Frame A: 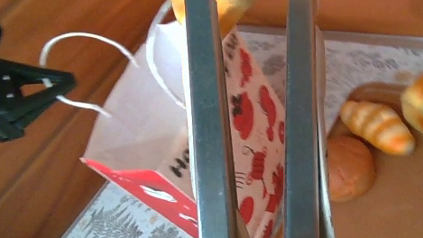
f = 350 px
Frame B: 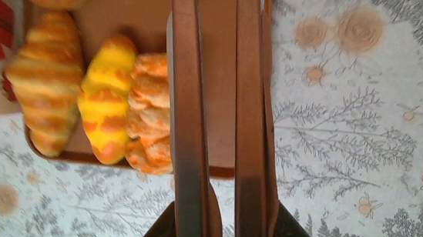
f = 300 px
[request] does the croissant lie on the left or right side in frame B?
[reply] left
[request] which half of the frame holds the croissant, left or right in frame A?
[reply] right
